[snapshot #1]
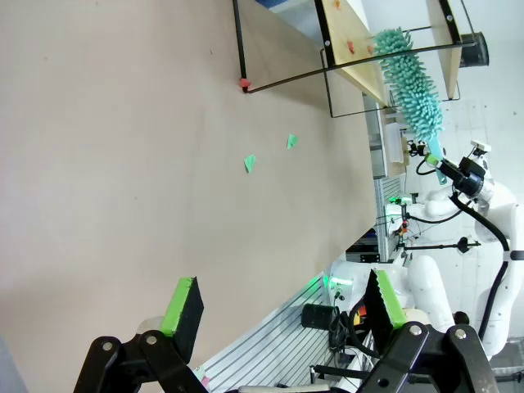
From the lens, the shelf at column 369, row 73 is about 54.4 cm away.
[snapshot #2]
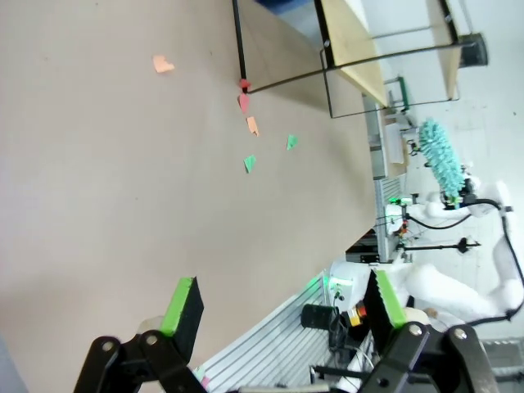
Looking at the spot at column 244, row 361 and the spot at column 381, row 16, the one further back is the spot at column 381, row 16.
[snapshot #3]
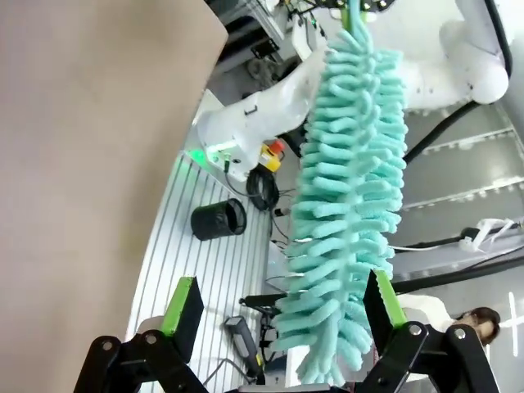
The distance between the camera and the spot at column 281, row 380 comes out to 67.6 cm.
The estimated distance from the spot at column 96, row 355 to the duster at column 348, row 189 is 16.5 cm.
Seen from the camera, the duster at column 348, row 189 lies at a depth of 18.5 cm.
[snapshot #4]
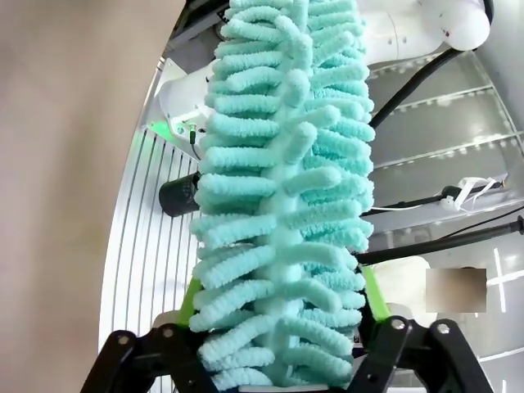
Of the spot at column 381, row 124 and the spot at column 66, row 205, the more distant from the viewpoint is the spot at column 381, row 124.
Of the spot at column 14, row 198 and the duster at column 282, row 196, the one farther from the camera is the spot at column 14, row 198.
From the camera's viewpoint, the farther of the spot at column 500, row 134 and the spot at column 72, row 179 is the spot at column 500, row 134.
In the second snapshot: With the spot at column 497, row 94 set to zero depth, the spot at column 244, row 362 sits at -171.7 cm.
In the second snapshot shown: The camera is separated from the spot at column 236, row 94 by 45.3 cm.
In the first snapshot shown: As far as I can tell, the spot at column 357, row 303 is 102.5 cm from the camera.
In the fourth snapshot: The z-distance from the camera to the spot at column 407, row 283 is 130.3 cm.
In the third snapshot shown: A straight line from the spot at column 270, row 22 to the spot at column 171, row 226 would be 142.0 cm long.
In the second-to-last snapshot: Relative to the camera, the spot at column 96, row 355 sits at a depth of 8.4 cm.
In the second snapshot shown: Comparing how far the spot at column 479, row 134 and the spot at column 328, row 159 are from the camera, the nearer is the spot at column 328, row 159.
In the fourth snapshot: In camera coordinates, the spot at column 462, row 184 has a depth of 104.4 cm.
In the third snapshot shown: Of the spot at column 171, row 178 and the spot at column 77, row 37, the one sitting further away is the spot at column 171, row 178.
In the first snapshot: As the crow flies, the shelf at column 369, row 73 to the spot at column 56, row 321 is 64.4 cm.
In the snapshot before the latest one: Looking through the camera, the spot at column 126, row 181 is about 36.4 cm away.
